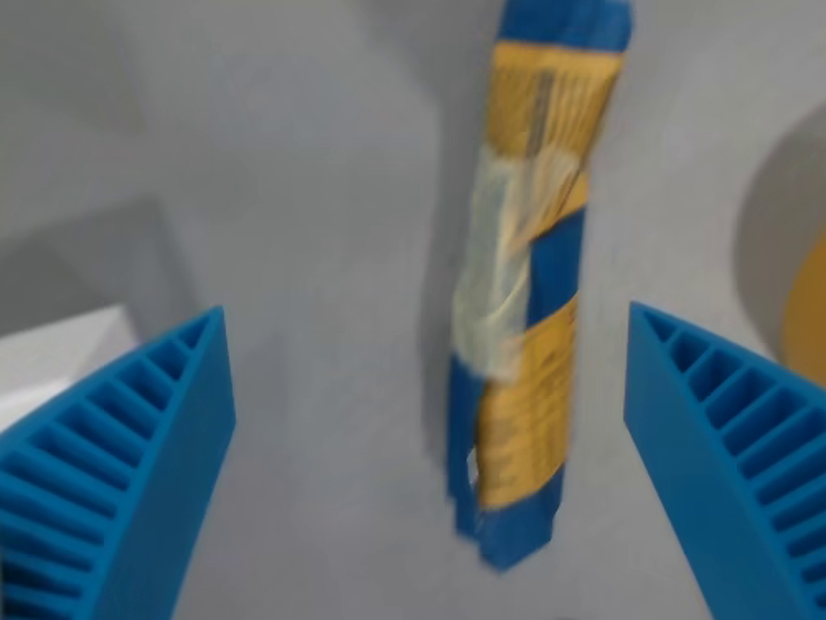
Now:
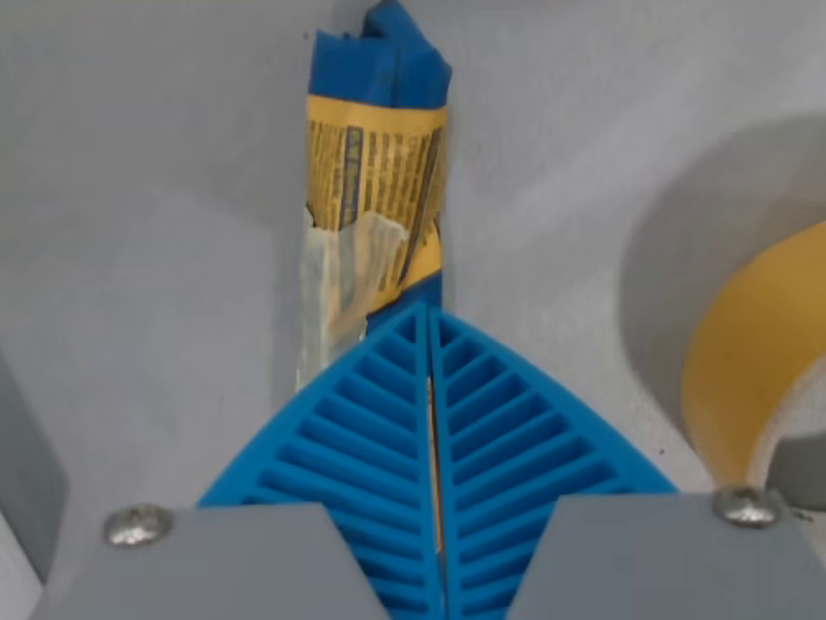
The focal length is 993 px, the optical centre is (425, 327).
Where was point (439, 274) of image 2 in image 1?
[584, 206]
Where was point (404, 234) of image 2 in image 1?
[573, 168]
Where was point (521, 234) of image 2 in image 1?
[655, 176]
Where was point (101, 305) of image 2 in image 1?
[279, 227]
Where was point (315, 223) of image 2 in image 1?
[499, 154]
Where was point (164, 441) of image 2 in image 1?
[320, 351]
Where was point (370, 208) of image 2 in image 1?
[552, 142]
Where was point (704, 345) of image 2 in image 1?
[809, 279]
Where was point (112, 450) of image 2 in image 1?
[274, 358]
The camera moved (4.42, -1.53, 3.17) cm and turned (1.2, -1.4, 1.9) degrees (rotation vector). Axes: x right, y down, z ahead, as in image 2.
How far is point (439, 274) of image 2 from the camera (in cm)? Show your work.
Same point in image 1: (584, 206)
Lens distortion: small
Corrected for the turn = (584, 206) rotated by (-1.2, 1.4, -1.9) degrees = (605, 221)
Shift in x = 605 - 439 = 166 px
Pixels from centre = 605 - 425 = 180 px
Depth = (focal length × move right - pixels from centre × move ahead) / shift = (993 × 4.42 - 180 × 3.17) / 166 = (4389.06 - 570.6) / 166 = 3818.46 / 166 = 23.0 cm
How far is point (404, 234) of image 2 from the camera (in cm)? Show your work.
Same point in image 1: (573, 168)
Lens distortion: small
Corrected for the turn = (573, 168) rotated by (-1.2, 1.4, -1.9) degrees = (592, 183)
Shift in x = 592 - 404 = 188 px
Pixels from centre = 592 - 425 = 167 px
Depth = (focal length × move right - pixels from centre × move ahead) / shift = (993 × 4.42 - 167 × 3.17) / 188 = (4389.06 - 529.39) / 188 = 3859.67 / 188 = 20.5 cm
